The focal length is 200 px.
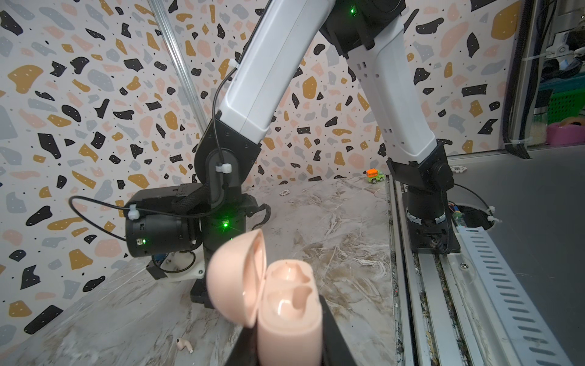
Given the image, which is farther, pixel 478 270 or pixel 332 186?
pixel 332 186

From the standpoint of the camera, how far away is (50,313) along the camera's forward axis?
485mm

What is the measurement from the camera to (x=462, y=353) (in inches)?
8.98

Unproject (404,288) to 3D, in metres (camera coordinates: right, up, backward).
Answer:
(0.178, -0.136, -0.315)

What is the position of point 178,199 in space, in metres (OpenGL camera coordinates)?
(-0.120, -0.006, -0.226)

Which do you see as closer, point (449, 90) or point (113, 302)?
point (113, 302)

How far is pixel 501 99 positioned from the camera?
0.54 m

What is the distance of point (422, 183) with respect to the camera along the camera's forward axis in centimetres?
35.1

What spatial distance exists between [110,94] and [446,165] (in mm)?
876

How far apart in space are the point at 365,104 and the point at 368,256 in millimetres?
487

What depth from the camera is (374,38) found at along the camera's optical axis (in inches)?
9.78

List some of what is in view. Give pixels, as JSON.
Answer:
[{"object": "pink charging case", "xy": [285, 304]}]

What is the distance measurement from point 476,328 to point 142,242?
39.0 centimetres

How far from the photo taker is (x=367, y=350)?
255 millimetres

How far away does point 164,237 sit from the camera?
0.22 metres

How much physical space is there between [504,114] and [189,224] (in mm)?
786

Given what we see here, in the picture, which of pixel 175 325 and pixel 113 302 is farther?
pixel 113 302

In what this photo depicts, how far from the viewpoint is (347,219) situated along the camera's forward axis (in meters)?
0.50
